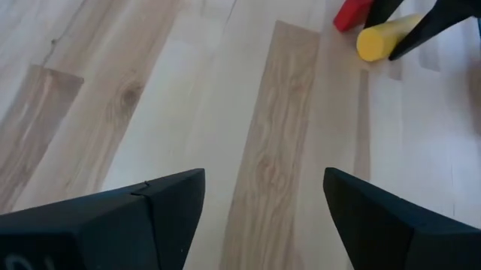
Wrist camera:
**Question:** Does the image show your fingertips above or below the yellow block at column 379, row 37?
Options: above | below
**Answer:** below

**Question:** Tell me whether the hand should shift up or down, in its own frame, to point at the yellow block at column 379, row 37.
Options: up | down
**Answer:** up

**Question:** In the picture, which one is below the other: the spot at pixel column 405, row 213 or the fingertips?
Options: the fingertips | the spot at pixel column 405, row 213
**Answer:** the spot at pixel column 405, row 213

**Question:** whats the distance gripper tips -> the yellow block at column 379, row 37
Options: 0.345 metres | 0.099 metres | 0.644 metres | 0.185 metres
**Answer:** 0.185 metres

